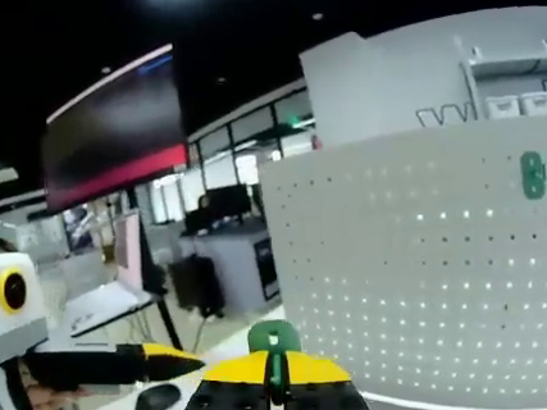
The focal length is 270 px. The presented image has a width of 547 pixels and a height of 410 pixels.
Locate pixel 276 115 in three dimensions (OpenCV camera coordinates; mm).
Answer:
(38, -1413, 4152)

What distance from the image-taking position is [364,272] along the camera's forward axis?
308mm

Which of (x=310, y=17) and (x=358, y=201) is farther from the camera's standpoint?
(x=310, y=17)

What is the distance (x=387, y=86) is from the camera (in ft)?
8.127

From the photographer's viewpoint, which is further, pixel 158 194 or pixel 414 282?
pixel 158 194

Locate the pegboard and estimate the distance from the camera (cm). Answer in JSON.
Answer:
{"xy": [464, 268], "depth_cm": 22.7}

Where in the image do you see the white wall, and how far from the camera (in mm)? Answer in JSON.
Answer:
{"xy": [401, 76], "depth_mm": 2355}

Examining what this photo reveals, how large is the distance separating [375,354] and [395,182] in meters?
0.230

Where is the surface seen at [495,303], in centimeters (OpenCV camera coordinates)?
(23.6, 9.8, 20.3)

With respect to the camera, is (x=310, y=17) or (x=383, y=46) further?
(x=383, y=46)

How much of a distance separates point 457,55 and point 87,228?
221.65 inches

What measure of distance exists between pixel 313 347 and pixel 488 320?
267 mm

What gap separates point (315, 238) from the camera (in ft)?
1.143

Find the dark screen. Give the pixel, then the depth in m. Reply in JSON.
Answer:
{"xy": [112, 140], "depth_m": 0.627}

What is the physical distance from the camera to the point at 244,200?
3318mm

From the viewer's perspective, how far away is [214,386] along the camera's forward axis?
0.227ft

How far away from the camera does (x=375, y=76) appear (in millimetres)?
2479

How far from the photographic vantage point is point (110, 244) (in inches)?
161.03

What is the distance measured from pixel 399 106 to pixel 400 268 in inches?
105.80

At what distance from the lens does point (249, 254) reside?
242.7 cm
